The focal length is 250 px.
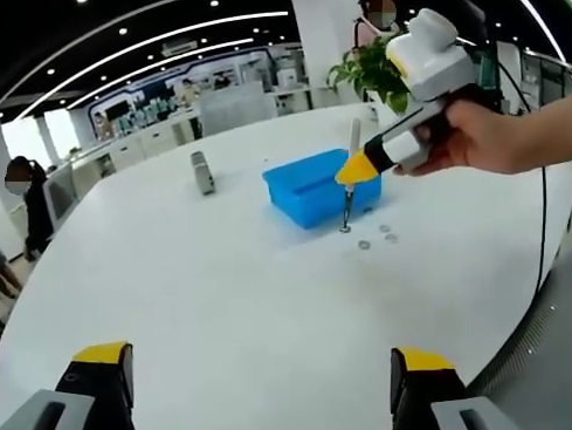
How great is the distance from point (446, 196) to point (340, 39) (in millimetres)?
3088

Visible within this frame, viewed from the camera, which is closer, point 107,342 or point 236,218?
point 107,342

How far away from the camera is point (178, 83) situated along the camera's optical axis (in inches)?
186.79

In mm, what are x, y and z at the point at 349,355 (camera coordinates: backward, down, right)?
(-183, 119, 57)

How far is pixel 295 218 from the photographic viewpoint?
0.353m

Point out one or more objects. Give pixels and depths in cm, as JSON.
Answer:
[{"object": "washers", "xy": [364, 244], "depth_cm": 30.0}]

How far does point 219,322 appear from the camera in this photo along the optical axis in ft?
0.757

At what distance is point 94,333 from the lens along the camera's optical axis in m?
0.220

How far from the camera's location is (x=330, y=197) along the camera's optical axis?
13.29 inches

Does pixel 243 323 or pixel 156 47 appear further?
pixel 156 47

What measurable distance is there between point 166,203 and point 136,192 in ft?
0.654

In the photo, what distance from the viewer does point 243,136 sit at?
2.961ft

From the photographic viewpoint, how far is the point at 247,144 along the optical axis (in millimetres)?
785

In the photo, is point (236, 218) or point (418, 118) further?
point (236, 218)

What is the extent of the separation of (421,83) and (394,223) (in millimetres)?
205

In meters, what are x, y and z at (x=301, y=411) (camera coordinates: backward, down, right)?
(-0.146, 0.150, 0.015)

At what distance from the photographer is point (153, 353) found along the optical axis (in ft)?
0.657

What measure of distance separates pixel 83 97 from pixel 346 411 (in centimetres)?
695.7
